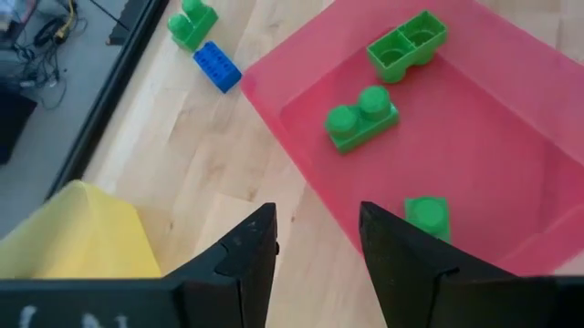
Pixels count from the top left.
[request] distance between pixel (450, 84) and pixel (80, 216)? Measure in centimetres. Tell me briefly.
[reply] About 40.6 centimeters apart.
[request] distance between pixel (318, 107) and pixel (411, 197)? Measure in centimetres. Tell me briefly.
[reply] About 12.8 centimeters apart.
[request] distance between pixel (263, 300) and pixel (253, 145)? Measure in centimetres. Tell me briefly.
[reply] About 25.0 centimeters apart.
[request] camera to pixel (503, 256) distance pls
Measure in centimetres. Tell me briefly.
[reply] Depth: 21.7 centimeters.
[request] which is deeper pixel (318, 107) or pixel (263, 300)
Answer in a sentence.
[reply] Pixel (318, 107) is more distant.
